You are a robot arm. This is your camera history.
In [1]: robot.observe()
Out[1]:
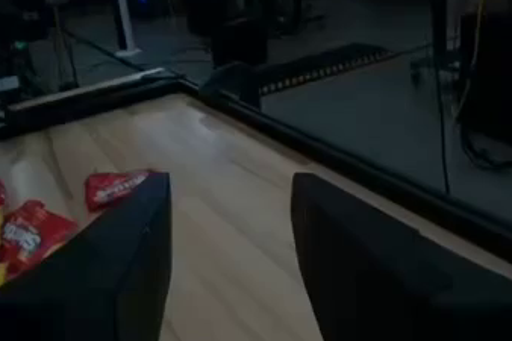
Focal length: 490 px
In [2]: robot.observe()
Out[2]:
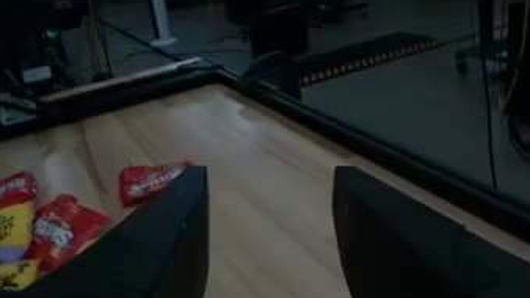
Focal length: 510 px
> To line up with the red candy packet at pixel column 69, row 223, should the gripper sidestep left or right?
left
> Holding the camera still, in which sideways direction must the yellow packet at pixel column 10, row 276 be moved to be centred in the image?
right
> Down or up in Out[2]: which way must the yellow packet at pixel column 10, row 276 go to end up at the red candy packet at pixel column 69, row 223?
up
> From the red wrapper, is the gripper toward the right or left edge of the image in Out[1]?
right
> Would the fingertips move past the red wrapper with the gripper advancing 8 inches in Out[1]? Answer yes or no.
no
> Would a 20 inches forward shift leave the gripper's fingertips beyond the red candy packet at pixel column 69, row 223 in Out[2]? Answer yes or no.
yes
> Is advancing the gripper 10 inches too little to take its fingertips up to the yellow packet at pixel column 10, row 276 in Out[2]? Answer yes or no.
no
